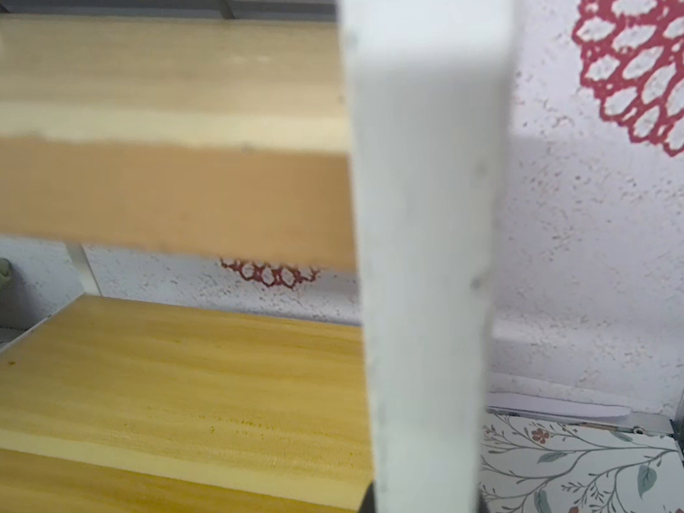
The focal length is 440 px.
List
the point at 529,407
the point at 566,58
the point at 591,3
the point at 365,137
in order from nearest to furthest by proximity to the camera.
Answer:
the point at 365,137
the point at 591,3
the point at 566,58
the point at 529,407

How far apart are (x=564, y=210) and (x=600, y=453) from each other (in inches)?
8.38

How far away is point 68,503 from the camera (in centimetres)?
23.7

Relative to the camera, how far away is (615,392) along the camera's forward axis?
1.391 ft

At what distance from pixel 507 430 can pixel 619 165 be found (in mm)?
250

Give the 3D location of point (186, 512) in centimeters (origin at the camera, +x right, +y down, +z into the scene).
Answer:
(-7.0, 11.3, 22.3)

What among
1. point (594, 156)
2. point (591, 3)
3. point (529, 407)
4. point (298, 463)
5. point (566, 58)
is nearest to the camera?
point (298, 463)

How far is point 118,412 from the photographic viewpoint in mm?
272

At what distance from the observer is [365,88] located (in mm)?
40

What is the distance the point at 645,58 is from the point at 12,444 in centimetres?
46.1

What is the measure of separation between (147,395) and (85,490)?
0.052 metres

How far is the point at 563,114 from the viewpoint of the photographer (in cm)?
33.0

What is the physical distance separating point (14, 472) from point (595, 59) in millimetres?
433

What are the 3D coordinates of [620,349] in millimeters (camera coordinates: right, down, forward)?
(286, 89, 403)

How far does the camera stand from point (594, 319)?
399 millimetres

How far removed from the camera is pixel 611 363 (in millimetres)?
413

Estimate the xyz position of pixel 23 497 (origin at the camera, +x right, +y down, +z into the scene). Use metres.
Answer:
(-0.150, 0.109, 0.244)

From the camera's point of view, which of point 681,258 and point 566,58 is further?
point 681,258

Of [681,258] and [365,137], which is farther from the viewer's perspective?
[681,258]

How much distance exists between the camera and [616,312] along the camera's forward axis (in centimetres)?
38.8

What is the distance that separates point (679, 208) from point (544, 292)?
0.448ft

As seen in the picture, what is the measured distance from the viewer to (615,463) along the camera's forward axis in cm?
35.6

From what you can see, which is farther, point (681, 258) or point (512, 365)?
point (512, 365)
